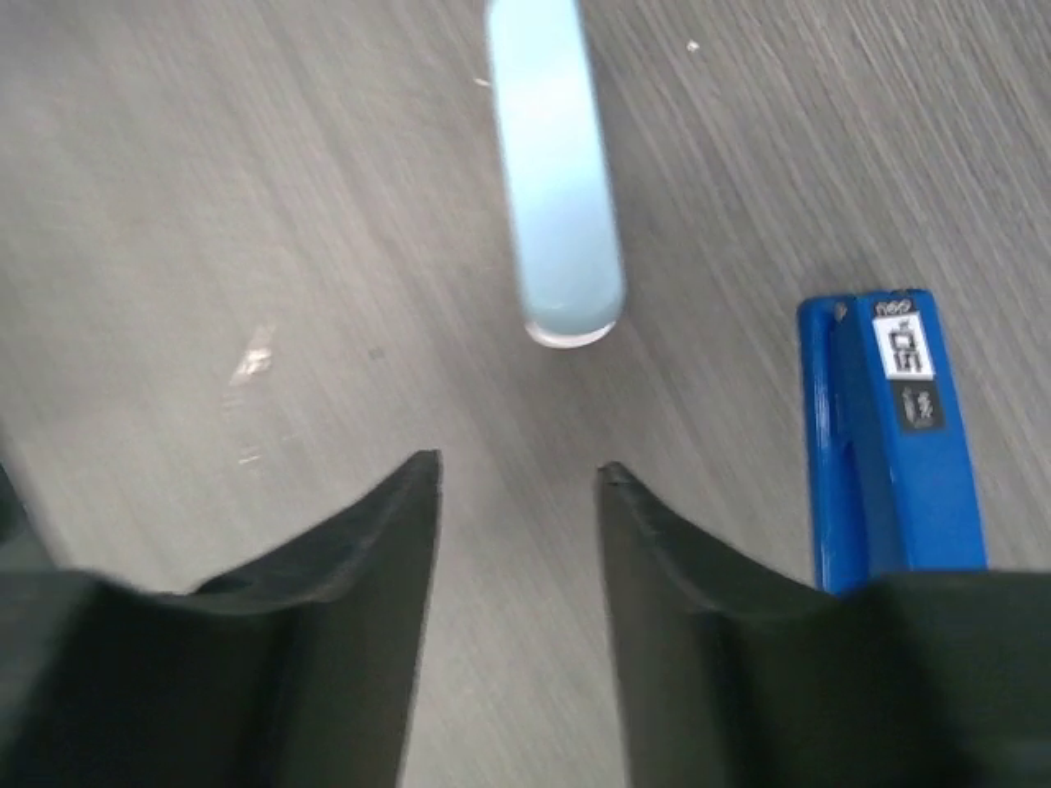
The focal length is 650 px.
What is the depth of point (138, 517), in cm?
23.5
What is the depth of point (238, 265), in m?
0.229
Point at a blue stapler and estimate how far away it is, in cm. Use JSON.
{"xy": [892, 480], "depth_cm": 17.6}
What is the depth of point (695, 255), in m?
0.221
